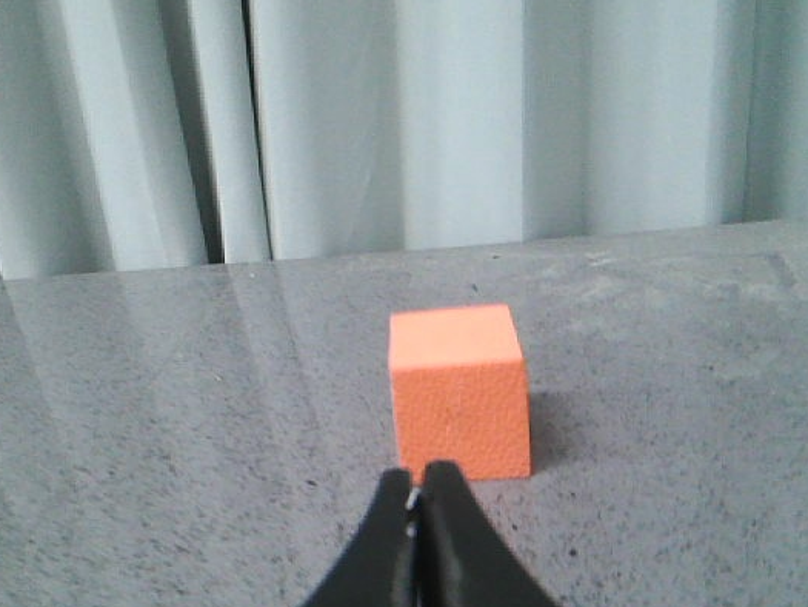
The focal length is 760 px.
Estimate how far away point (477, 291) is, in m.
0.571
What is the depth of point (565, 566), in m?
0.288
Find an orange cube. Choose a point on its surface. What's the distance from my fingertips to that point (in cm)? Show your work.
Where the fingertips would meet: pixel (436, 523), depth ≈ 11.7 cm
Orange cube: pixel (457, 370), depth ≈ 32.1 cm
Ahead = object depth - fingertip depth = 32.1 - 11.7 = 20.4 cm
Right of the fingertips ≈ 1.5 cm
Down from the fingertips ≈ -0.8 cm
Straight-line distance = √(ahead² + right² + down²) = √(20.4² + 1.5² + (-0.8)²) = 20.5 cm
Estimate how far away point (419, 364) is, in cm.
32.3
